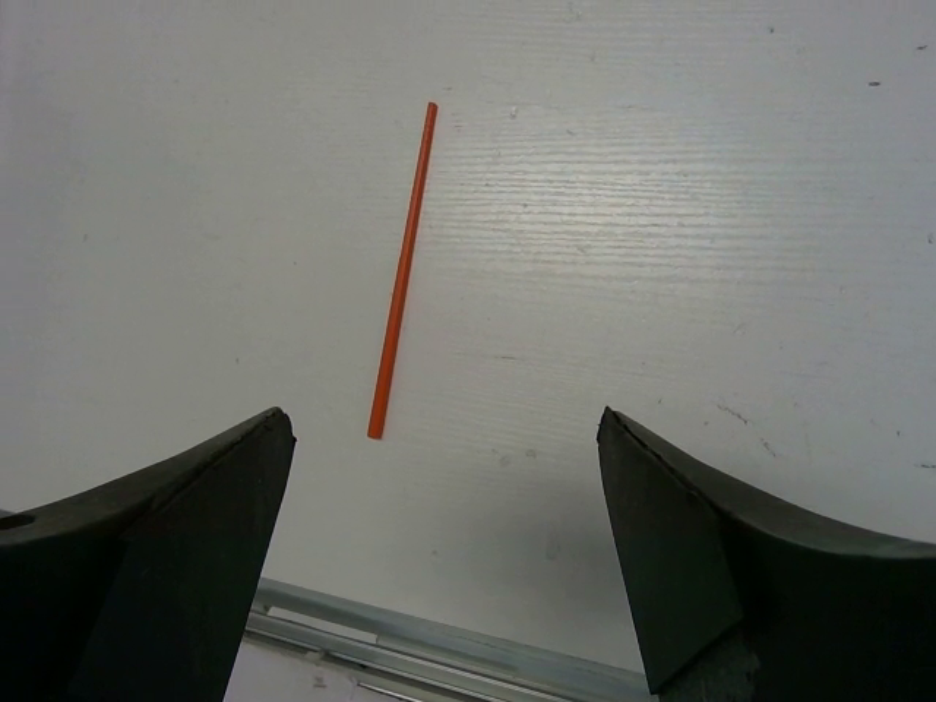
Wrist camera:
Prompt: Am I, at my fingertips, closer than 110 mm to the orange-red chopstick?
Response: no

